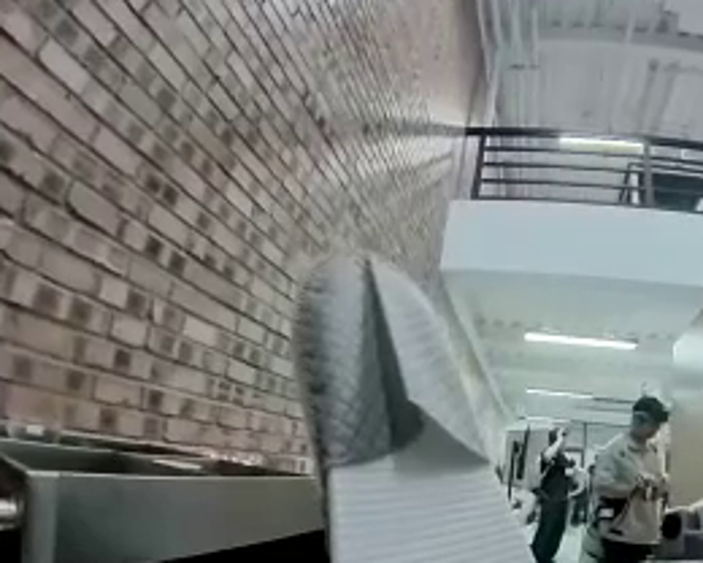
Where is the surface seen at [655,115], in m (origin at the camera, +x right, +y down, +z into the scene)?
(3.445, -2.267, 4.078)

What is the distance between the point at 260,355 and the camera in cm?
126.2

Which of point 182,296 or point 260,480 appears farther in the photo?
point 182,296

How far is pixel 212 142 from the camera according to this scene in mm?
1085

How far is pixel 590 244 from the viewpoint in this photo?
2700 mm

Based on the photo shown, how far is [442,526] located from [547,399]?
5659mm

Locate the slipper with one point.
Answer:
(390, 437)

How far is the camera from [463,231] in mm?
3168

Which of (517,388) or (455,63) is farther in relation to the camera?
(517,388)

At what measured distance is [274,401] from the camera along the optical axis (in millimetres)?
1311

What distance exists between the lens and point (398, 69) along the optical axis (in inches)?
87.08

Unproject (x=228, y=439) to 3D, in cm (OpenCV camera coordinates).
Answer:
(-35.8, 41.8, 110.6)

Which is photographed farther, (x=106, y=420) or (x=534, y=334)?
(x=534, y=334)

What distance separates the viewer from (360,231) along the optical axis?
6.229 ft

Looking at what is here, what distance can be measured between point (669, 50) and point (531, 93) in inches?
66.54

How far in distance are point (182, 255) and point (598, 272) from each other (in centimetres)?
265.2

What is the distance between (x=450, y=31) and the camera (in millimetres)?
3097

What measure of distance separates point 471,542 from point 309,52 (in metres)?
1.599
